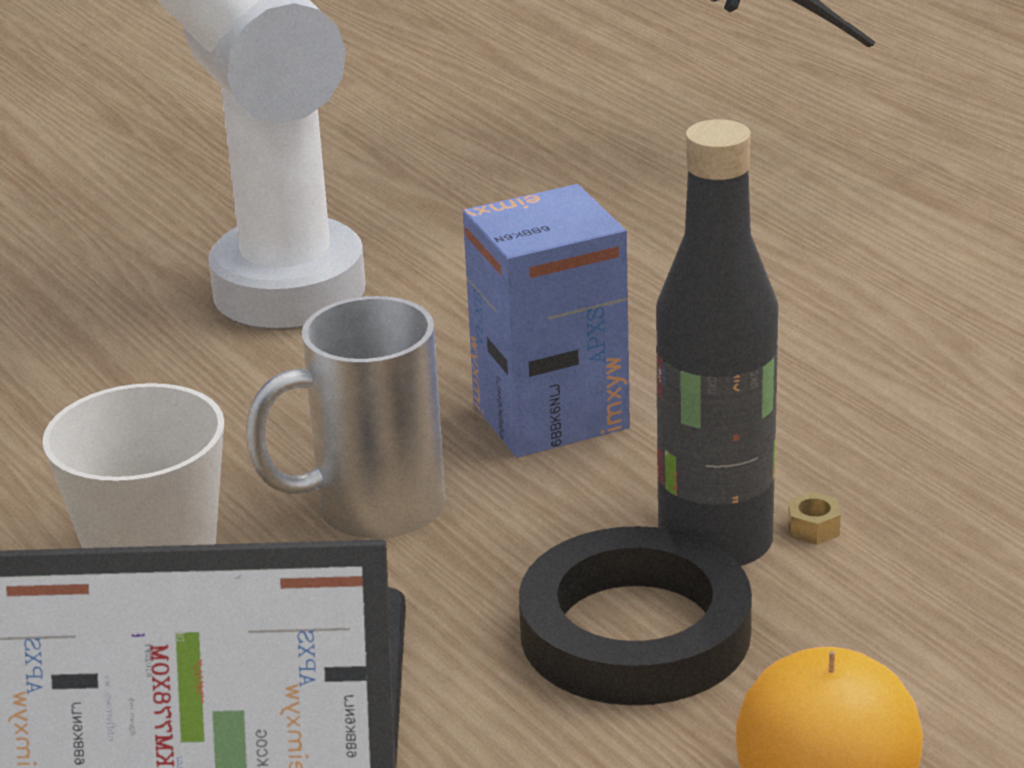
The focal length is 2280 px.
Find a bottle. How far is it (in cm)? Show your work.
Pixel: (717, 358)
Edge pixels: (656, 341), (777, 343)
Size in pixels = √((777 - 656)² + (343 - 341)²) = 121 px
Actual size ≈ 5.9 cm
Depth = focal length · actual size / size in pixels = 2280 · 5.9 / 121 = 111.2 cm
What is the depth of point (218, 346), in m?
1.39
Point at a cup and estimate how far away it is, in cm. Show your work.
Pixel: (135, 447)
Edge pixels: (51, 467), (220, 463)
Size in pixels = √((220 - 51)² + (467 - 463)²) = 169 px
Actual size ≈ 8.3 cm
Depth = focal length · actual size / size in pixels = 2280 · 8.3 / 169 = 112.0 cm
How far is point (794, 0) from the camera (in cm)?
150.6
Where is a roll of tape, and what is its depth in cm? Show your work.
Pixel: (640, 660)
Edge pixels: (520, 616), (751, 616)
Size in pixels = 751 - 520 = 231 px
Actual size ≈ 11.1 cm
Depth = focal length · actual size / size in pixels = 2280 · 11.1 / 231 = 109.6 cm
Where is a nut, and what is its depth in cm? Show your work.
Pixel: (814, 518)
Edge pixels: (788, 518), (840, 518)
Size in pixels = 840 - 788 = 52 px
Actual size ≈ 2.7 cm
Depth = focal length · actual size / size in pixels = 2280 · 2.7 / 52 = 118.4 cm
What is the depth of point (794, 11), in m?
1.80
